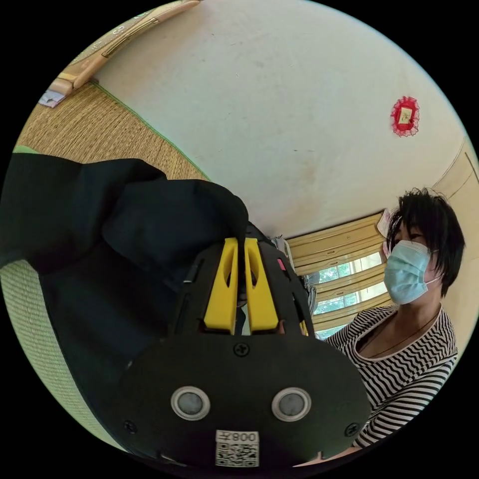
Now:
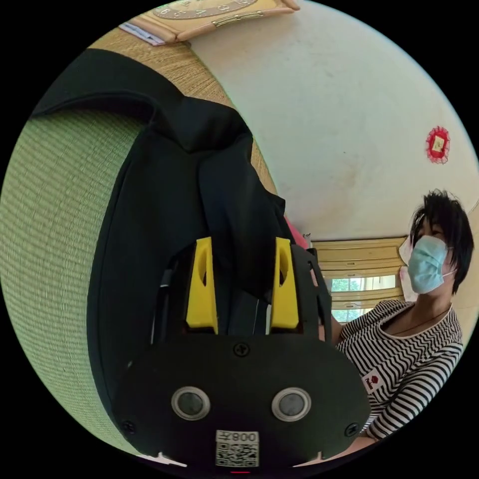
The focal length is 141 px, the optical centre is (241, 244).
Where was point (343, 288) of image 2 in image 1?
[331, 277]
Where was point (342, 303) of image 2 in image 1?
[332, 291]
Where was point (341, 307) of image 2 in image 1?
[331, 296]
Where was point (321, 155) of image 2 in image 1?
[270, 160]
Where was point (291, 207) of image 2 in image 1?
[255, 216]
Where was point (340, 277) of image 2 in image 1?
[325, 268]
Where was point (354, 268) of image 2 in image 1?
[335, 256]
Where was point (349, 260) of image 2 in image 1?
[328, 249]
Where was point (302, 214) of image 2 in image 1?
[268, 219]
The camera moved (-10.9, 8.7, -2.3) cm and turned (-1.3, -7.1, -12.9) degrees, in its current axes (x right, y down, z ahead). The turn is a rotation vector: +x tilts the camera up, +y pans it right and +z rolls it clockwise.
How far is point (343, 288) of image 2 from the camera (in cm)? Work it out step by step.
Same point in image 1: (331, 277)
Lens distortion: too large to triangulate
Depth by eye ~ 134.1 cm
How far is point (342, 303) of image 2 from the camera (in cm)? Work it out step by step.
Same point in image 1: (332, 291)
Lens distortion: too large to triangulate
Depth by eye ~ 130.7 cm
